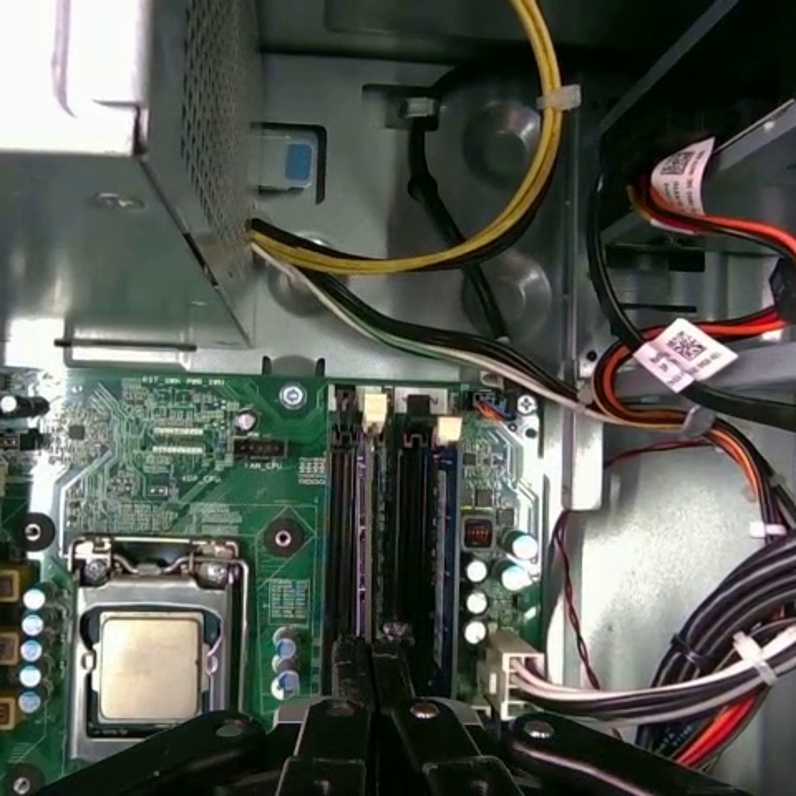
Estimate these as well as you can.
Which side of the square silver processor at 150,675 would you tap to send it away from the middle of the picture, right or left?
right

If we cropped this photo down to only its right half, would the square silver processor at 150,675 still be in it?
no

